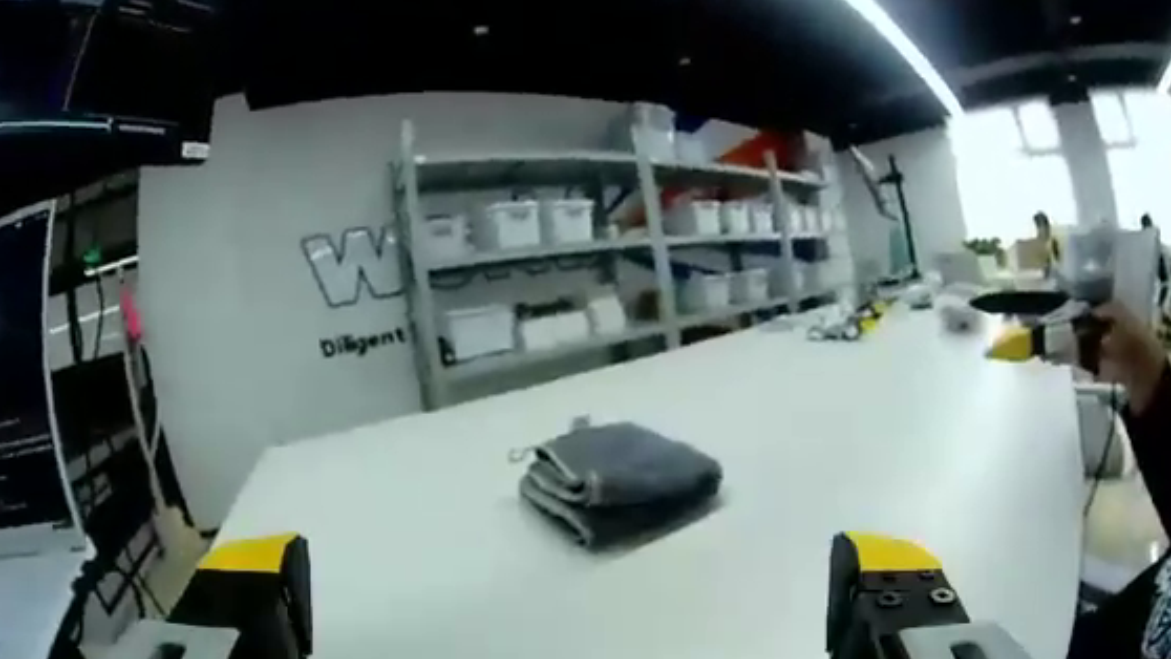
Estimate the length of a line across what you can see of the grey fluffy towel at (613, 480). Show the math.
Actual size: about 19.2 cm
Opposite edges: (532, 503), (708, 455)
Size in pixels = sqrt((708 - 532)^2 + (503 - 455)^2) = 182 px
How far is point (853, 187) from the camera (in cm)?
491.2
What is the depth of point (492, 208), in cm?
230.3
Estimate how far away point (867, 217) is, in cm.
479.3
